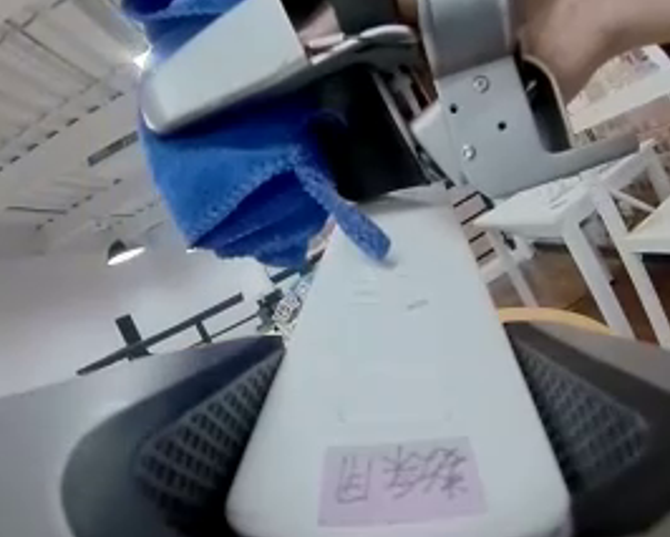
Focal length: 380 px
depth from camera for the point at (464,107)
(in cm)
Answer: I'd estimate 9.1 centimeters.
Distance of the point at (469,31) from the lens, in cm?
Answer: 7.7 centimeters from the camera.
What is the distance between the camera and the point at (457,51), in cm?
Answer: Somewhere near 8.2 centimeters.
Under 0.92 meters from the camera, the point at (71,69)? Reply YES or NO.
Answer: NO
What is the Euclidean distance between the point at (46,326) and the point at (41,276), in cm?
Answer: The distance is about 60.7 centimeters.
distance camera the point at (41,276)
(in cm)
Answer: Maybe 405.9 centimeters.
